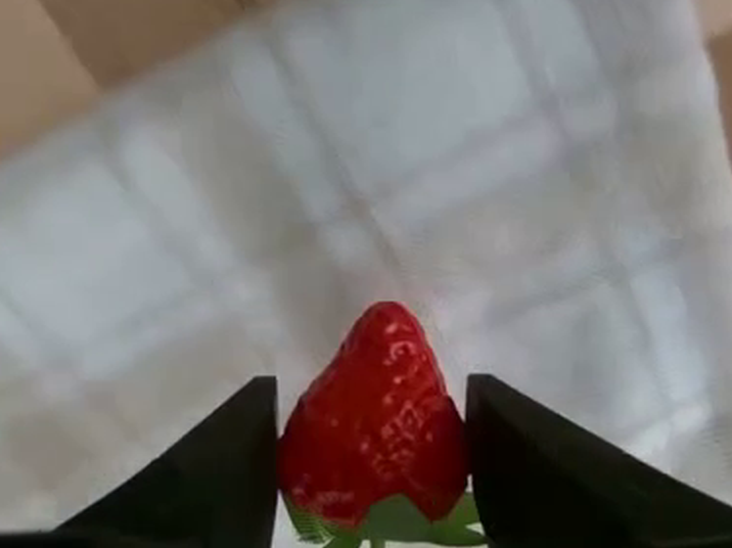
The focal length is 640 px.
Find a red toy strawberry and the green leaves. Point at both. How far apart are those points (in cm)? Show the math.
Red toy strawberry: pixel (378, 421), depth ≈ 9.3 cm
Green leaves: pixel (355, 527), depth ≈ 9.4 cm
Offset in the image plane ≈ 1.6 cm
Depth offset = 9.4 − 9.3 = 0.1 cm
Straight-line distance = √(offset in the image plane² + depth offset²) = √(1.6² + 0.1²) = 1.6 cm
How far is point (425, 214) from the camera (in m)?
0.123
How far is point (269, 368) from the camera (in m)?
0.139
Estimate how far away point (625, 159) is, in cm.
11.7
